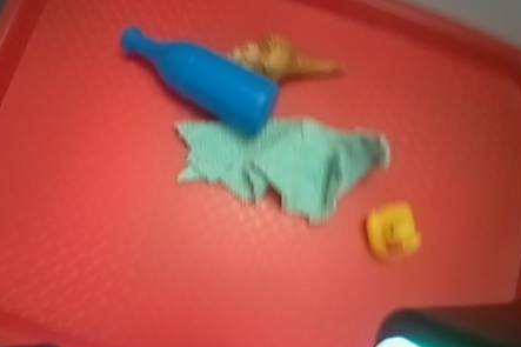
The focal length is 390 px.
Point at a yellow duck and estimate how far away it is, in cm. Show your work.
Pixel: (393, 237)
Endpoints: (384, 207), (400, 256)
Apparent size = √((400 - 384)² + (256 - 207)²) = 52 px
Real size ≈ 3.4 cm
Depth = focal length · real size / apparent size = 390 · 3.4 / 52 = 25.5 cm
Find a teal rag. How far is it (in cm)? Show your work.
Pixel: (313, 161)
Endpoints: (186, 143), (358, 181)
Apparent size = √((358 - 186)² + (181 - 143)²) = 176 px
Real size ≈ 11.4 cm
Depth = focal length · real size / apparent size = 390 · 11.4 / 176 = 25.3 cm
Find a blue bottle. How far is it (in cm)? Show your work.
Pixel: (226, 89)
Endpoints: (185, 97), (208, 50)
Apparent size = √((208 - 185)² + (97 - 50)²) = 52 px
Real size ≈ 3.1 cm
Depth = focal length · real size / apparent size = 390 · 3.1 / 52 = 23.2 cm
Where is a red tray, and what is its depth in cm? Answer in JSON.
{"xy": [208, 302], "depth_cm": 24.5}
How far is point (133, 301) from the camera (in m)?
0.24
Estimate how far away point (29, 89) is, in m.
0.26
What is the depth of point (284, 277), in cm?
24.9
